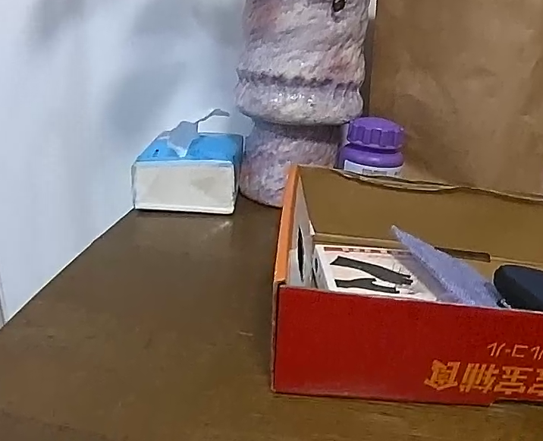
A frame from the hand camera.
[request] How far back from the lens is the counter at x=183, y=347?
[reply] 350 millimetres.
[request] I'd like to know how much farther the surface at x=276, y=66 is than the surface at x=401, y=430 from where the camera is.
[reply] 237 millimetres.
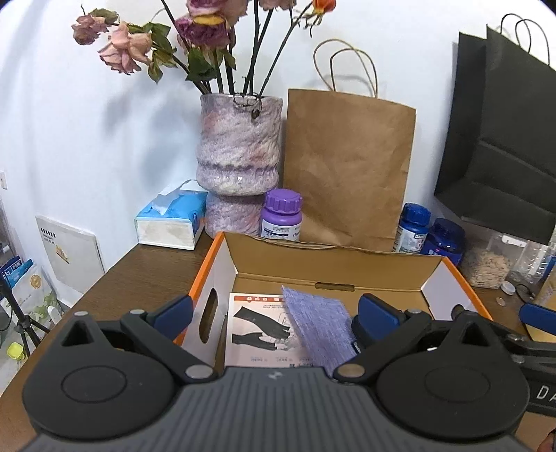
[request] How far back from the lens is the printed leaflet at x=257, y=327?
[reply] 249 millimetres.
[request] I'd like to know how much farther the surface at x=60, y=187 is than the purple bottle at x=281, y=216 from where the camera is.
[reply] 233 millimetres.
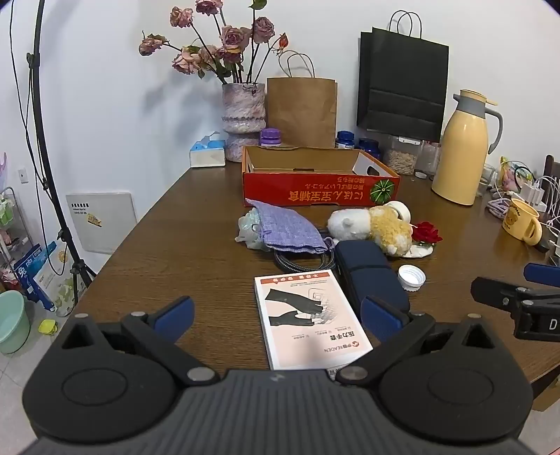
[request] How far back from the lens is the brown table at x=196, y=224?
[reply] 443 millimetres.
[request] I'd like to know how much farther the surface at x=165, y=99 is than the red cardboard box at x=315, y=189 from where the camera is.
[reply] 255 millimetres.
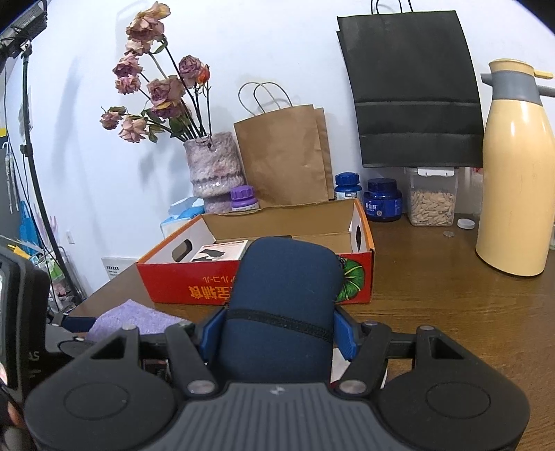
[request] How far back from the lens is the surface at x=266, y=289?
[reply] 125 millimetres.
[request] I'd like to know how much farther the surface at x=179, y=137 is than the dark blue pouch at x=281, y=305 from where the camera is.
[reply] 437 millimetres.
